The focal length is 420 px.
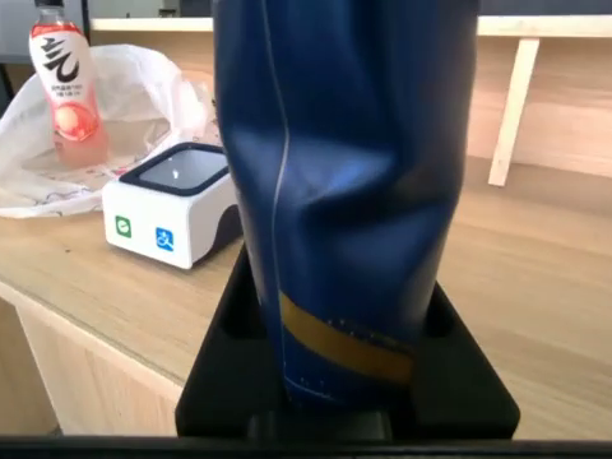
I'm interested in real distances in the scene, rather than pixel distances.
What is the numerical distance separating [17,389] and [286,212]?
1450 mm

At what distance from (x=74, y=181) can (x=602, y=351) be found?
0.560 meters

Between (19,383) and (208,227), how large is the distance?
1169 mm

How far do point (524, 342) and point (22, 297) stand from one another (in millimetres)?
359

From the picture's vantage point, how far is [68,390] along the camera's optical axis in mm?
330

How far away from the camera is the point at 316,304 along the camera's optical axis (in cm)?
6.0

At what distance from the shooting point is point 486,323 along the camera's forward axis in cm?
28.1

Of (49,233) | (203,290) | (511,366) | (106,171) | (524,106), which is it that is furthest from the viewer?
(106,171)

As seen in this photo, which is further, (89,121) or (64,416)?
(89,121)

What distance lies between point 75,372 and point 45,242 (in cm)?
14.3

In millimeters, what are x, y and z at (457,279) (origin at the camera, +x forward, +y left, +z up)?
(325, -116, -39)

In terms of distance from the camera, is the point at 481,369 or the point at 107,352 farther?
the point at 107,352

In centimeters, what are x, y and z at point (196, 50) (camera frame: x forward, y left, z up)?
(73.2, 19.4, 31.8)

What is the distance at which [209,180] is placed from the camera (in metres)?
0.346

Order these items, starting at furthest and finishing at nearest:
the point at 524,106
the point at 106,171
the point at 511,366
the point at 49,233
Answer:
the point at 106,171 > the point at 524,106 > the point at 49,233 > the point at 511,366

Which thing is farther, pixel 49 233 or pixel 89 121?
pixel 89 121

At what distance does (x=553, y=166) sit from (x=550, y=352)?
34.4 centimetres

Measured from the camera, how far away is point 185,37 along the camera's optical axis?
2.389ft

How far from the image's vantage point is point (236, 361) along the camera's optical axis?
0.075 m

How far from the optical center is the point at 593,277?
325mm

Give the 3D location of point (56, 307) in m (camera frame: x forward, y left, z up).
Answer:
(0.300, 0.184, -0.058)

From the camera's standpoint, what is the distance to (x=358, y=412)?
0.067 metres

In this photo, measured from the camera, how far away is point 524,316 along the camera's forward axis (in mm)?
286
